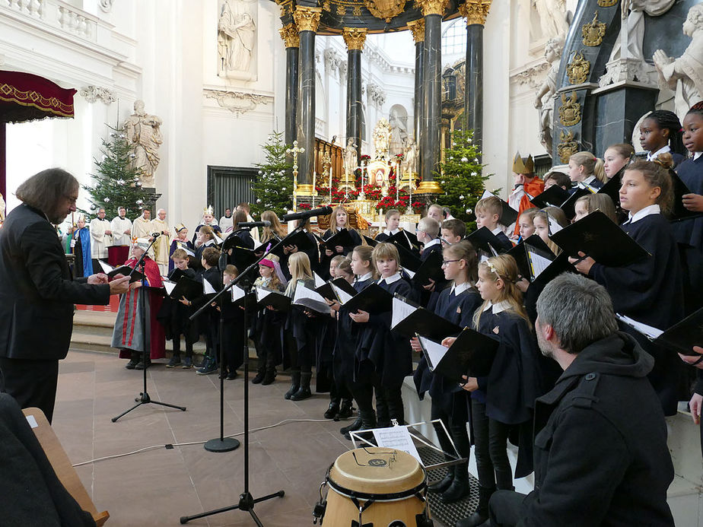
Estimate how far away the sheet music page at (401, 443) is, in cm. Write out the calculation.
Opposite edges: (373, 430), (423, 464)
Actual size ≈ 33.0 cm
Apparent size = √((423 - 373)² + (464 - 430)²) = 60 px
Focal length ≈ 530 px
Depth = focal length · actual size / apparent size = 530 · 33.0 / 60 = 291.5 cm
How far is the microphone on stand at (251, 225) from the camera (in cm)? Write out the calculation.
Opposite edges: (235, 225), (271, 224)
Actual size ≈ 24.1 cm
Apparent size = √((271 - 235)² + (225 - 224)²) = 36 px
Depth = focal length · actual size / apparent size = 530 · 24.1 / 36 = 354.8 cm
